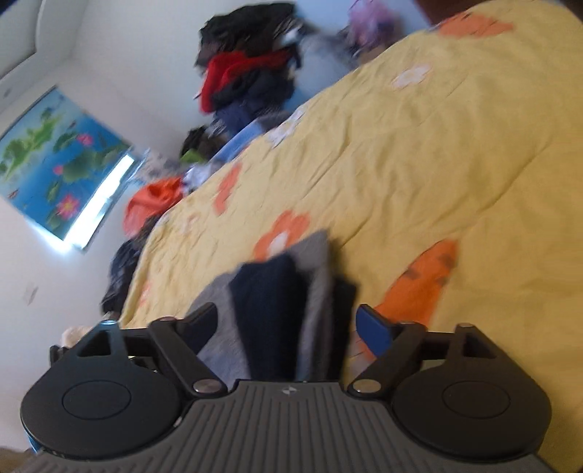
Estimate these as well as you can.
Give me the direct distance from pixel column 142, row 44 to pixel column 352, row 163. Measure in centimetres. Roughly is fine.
roughly 278 centimetres
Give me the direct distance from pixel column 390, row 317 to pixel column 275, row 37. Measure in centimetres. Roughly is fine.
roughly 181 centimetres
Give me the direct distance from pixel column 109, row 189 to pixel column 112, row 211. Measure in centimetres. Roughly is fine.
roughly 22 centimetres
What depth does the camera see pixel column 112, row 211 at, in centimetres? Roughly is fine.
roughly 207 centimetres
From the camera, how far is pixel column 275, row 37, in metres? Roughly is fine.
roughly 1.35 metres
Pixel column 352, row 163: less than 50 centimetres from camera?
yes
